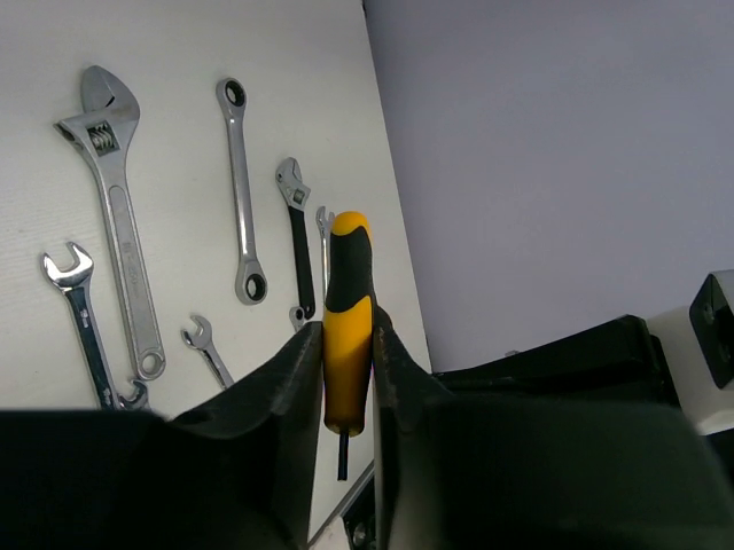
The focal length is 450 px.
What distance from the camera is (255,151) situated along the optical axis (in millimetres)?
482

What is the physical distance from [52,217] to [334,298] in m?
0.277

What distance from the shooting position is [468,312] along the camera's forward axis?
834mm

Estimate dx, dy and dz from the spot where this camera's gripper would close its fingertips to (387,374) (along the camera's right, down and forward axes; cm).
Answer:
(1.1, 0.3, -5.1)

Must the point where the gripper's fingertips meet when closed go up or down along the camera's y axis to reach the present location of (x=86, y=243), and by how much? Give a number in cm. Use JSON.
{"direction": "up", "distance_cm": 4.6}

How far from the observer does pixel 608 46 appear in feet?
1.994

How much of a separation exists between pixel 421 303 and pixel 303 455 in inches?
30.98

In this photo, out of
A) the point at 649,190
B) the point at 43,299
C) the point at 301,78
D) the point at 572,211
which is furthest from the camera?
the point at 572,211

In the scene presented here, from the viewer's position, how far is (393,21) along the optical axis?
73.5 centimetres

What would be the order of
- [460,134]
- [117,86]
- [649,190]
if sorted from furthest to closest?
[460,134], [649,190], [117,86]

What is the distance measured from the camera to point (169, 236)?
389 millimetres

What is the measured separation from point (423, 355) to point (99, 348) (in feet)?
1.898

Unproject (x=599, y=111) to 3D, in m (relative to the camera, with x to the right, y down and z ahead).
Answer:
(0.339, -0.245, 0.636)

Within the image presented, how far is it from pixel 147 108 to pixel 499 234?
22.40 inches

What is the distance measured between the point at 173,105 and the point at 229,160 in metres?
0.073

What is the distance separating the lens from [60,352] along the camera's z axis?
12.25 inches

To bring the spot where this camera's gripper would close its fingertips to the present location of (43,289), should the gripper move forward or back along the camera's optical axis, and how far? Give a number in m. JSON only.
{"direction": "forward", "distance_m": 0.155}

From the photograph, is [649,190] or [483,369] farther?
[649,190]

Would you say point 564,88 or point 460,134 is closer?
point 564,88

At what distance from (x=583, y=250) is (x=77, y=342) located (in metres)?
0.681

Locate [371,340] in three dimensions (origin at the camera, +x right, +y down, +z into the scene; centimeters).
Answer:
(0.3, 1.7, 13.3)

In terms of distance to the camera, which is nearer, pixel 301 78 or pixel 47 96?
pixel 47 96

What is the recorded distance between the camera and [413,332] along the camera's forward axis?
78.2 centimetres

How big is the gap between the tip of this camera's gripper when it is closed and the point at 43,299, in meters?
0.263

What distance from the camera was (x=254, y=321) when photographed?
1.538 ft

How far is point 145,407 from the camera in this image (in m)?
0.362

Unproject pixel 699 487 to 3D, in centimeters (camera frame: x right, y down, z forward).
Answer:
(2.3, 1.4, 3.1)
